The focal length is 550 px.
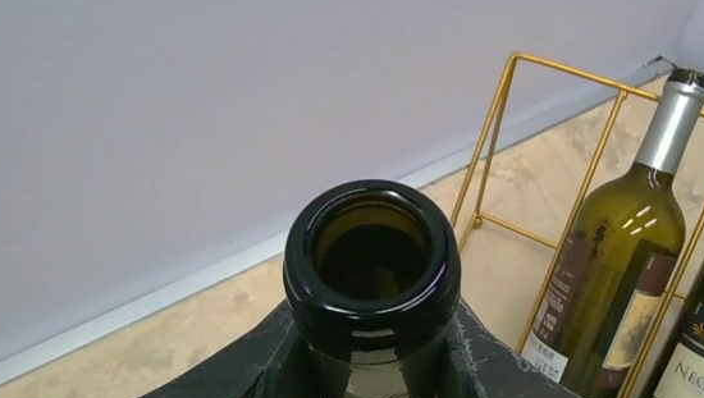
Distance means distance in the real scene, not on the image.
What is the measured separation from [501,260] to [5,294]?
0.431 meters

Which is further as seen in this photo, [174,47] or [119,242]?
[119,242]

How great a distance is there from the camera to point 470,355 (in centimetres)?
9.4

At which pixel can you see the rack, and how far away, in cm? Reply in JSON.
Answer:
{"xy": [498, 123], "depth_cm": 46.2}

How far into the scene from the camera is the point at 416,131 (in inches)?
23.19

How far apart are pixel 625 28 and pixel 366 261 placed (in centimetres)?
68.3

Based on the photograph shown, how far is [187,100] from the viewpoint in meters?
0.427

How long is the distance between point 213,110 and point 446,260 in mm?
383

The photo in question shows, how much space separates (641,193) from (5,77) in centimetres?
41.0

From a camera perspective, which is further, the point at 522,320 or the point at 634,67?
the point at 634,67

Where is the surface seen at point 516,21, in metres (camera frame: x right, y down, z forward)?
(0.169, -0.182, 0.549)

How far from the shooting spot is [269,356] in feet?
0.315

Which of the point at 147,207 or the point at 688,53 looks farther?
the point at 688,53

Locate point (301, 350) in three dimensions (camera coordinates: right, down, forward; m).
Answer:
(-0.010, 0.030, 0.110)

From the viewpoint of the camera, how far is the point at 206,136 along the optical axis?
0.459 metres

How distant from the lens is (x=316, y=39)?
44.6 cm

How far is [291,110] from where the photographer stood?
484 mm

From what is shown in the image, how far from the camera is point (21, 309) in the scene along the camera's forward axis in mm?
486
